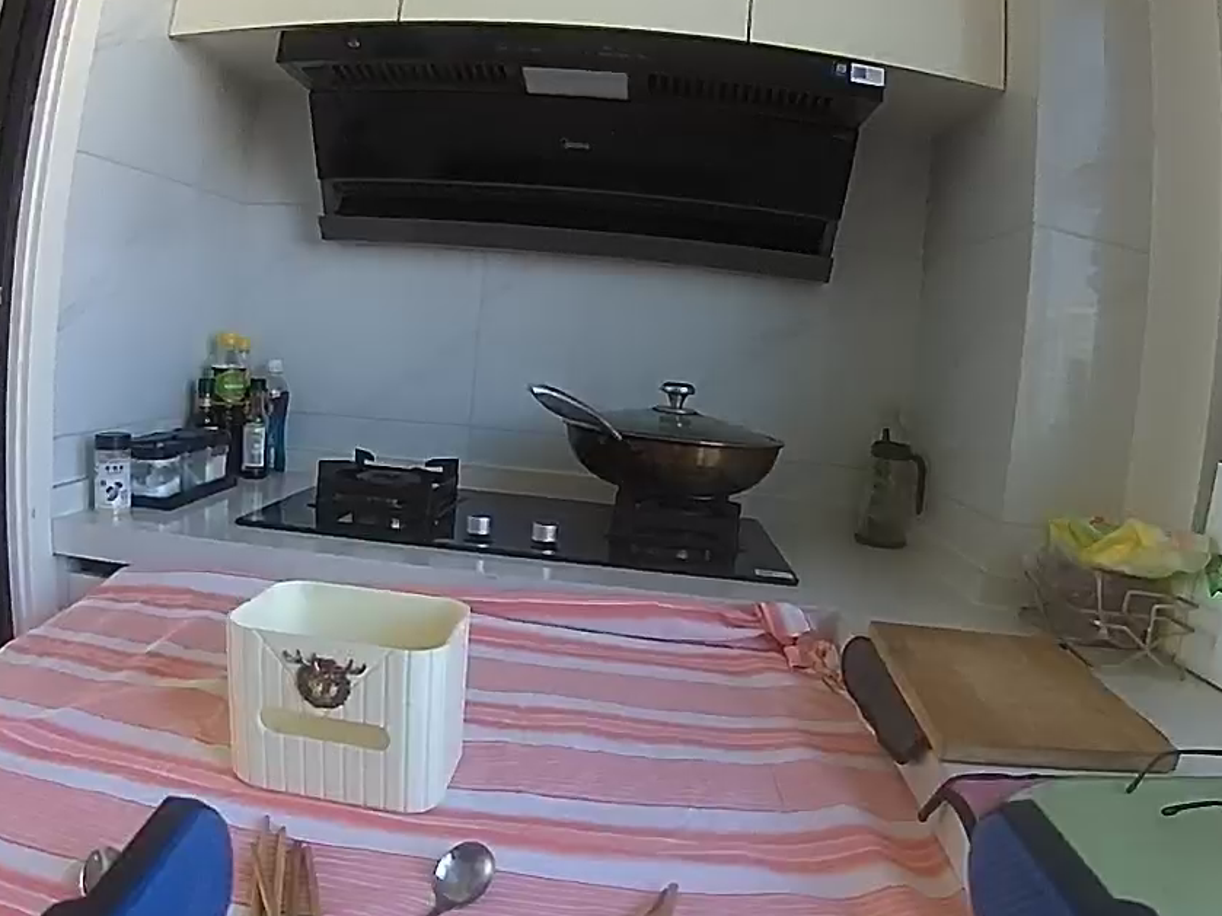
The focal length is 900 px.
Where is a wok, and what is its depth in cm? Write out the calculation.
Pixel: (656, 453)
Endpoints: (566, 434), (781, 444)
Apparent size = √((781 − 566)² + (444 − 434)²) = 215 px
Actual size ≈ 30.2 cm
Distance from the camera = focal length × actual size ÷ apparent size = 900 × 30.2 ÷ 215 = 126.4 cm
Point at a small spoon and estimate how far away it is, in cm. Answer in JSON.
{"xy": [462, 874], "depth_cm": 50.3}
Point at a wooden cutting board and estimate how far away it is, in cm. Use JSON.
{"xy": [988, 696], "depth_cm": 70.0}
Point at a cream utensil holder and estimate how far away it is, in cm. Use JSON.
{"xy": [348, 683], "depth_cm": 57.1}
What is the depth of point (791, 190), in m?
1.321
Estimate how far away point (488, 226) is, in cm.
141.3
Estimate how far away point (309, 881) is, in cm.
48.7
